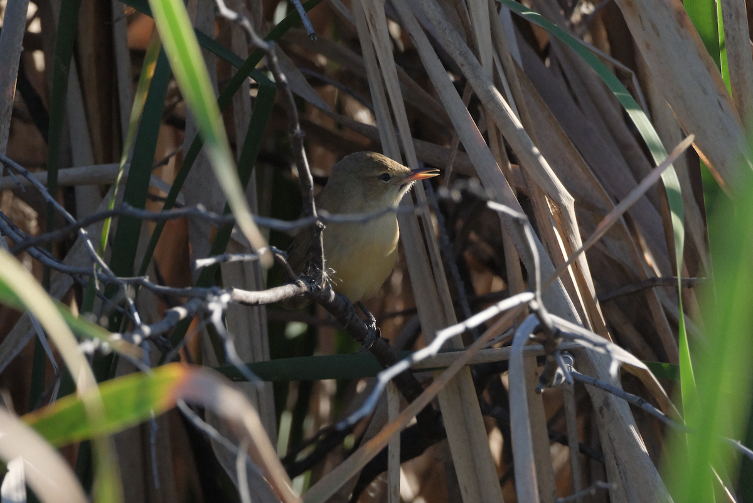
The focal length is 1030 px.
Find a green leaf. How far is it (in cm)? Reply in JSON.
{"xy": [116, 402], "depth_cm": 33.4}
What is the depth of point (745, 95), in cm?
49.6
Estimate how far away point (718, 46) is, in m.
0.49
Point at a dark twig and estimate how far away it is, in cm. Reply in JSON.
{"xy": [200, 215], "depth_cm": 36.0}
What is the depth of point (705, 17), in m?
0.49
